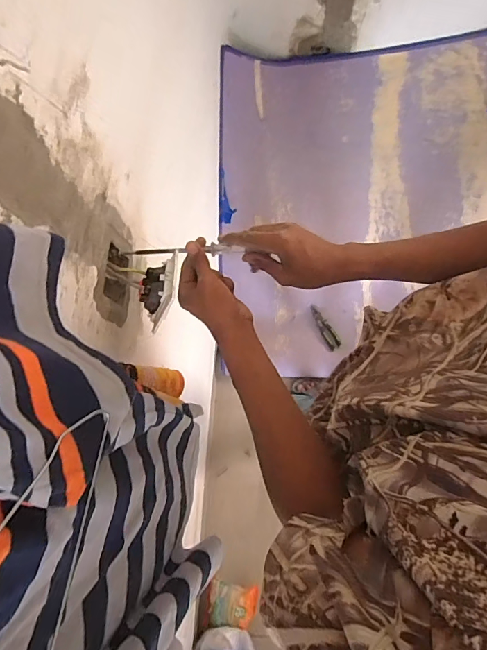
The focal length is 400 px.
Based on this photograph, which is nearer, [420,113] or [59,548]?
[59,548]

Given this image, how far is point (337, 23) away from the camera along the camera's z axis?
126.6 cm

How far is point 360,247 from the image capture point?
494mm

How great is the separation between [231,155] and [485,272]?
1.166 m

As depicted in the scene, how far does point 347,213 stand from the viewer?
58.56 inches

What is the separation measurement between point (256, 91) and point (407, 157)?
560 millimetres

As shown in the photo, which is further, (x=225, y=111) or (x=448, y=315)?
(x=225, y=111)

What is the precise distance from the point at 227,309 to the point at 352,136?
1187mm

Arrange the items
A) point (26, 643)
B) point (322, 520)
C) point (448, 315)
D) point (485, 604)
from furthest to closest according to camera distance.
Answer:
1. point (448, 315)
2. point (322, 520)
3. point (26, 643)
4. point (485, 604)

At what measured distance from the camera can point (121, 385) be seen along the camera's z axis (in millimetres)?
300

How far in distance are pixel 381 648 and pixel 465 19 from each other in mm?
1600

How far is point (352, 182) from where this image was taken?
142.8 centimetres

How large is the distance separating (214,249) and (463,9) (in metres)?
1.257

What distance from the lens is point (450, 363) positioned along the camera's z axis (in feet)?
1.191

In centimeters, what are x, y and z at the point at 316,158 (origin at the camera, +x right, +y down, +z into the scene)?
(26.2, -58.7, 140.5)

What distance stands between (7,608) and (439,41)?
167.0 cm

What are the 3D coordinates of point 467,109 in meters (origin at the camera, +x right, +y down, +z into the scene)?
(0.725, -0.695, 1.256)

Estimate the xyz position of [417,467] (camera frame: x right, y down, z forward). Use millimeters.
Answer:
(121, 98, 270)

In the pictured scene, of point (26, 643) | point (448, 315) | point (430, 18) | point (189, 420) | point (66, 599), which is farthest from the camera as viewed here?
point (430, 18)

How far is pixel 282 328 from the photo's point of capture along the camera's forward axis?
148.5cm

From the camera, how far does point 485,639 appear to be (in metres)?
0.149

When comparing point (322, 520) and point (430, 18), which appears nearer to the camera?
point (322, 520)

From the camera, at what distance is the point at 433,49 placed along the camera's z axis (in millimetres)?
1277
